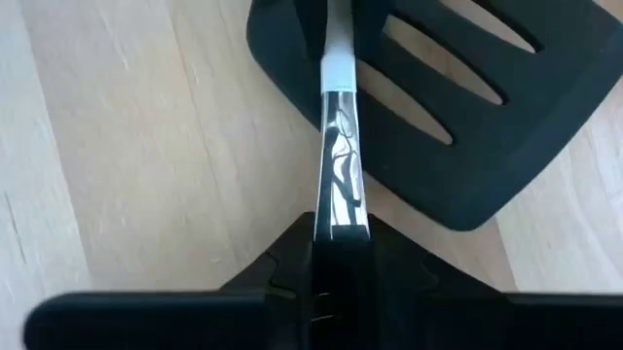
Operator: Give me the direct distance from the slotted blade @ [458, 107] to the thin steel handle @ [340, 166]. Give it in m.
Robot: 0.044 m
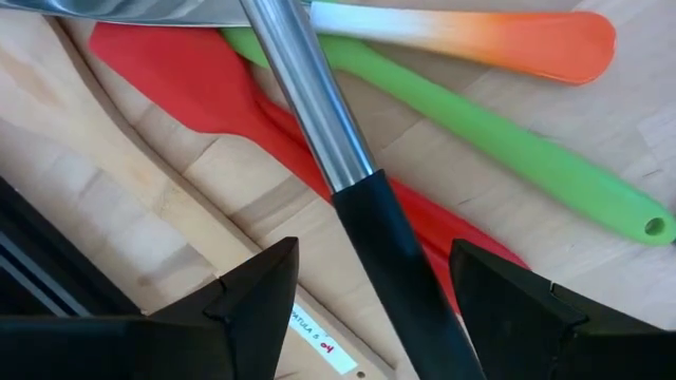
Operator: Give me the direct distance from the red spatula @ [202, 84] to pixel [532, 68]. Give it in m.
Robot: 0.119 m
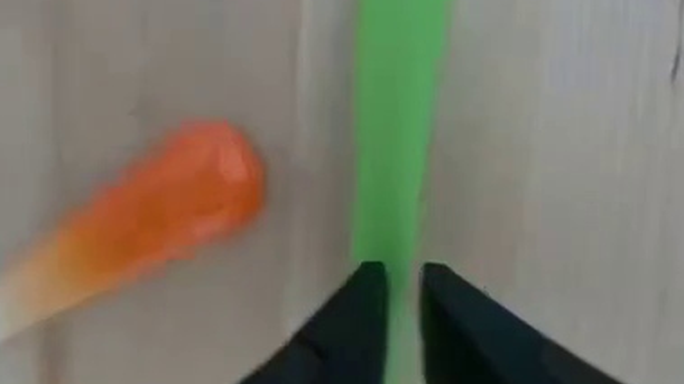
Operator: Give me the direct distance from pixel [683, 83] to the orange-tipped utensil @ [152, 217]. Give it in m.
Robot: 0.113 m
